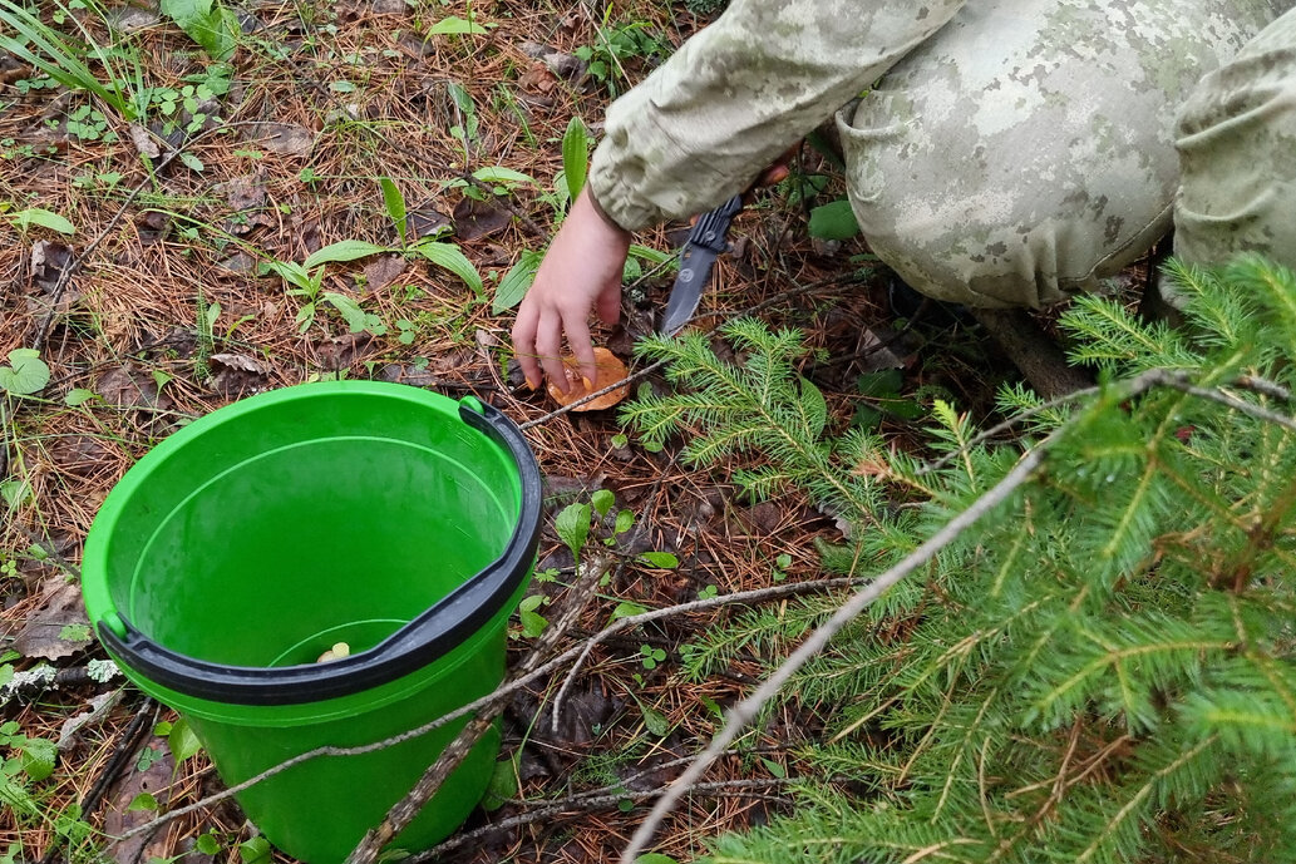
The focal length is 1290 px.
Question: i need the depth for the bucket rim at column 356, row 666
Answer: 71.7 centimetres.

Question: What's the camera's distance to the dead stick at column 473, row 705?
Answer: It's about 79.0 centimetres away.

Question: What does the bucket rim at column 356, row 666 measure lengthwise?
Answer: 25.6 centimetres.

